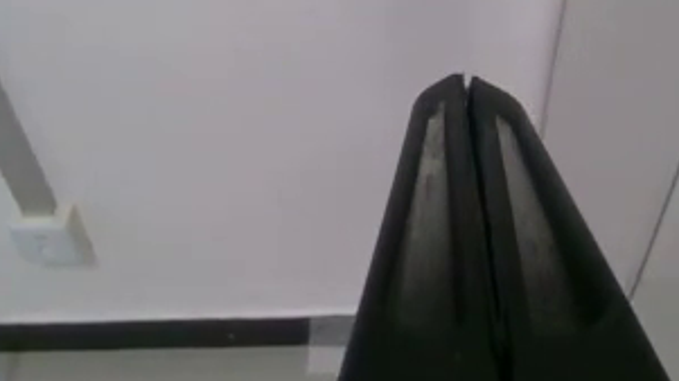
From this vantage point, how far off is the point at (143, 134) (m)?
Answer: 0.652 m.
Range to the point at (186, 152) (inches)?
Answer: 26.2 in.
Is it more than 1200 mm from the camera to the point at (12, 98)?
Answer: Nope.
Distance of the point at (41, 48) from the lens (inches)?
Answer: 23.2 in.
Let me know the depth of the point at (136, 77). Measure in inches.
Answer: 23.9 in.
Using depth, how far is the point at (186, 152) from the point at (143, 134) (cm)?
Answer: 4.0 cm.
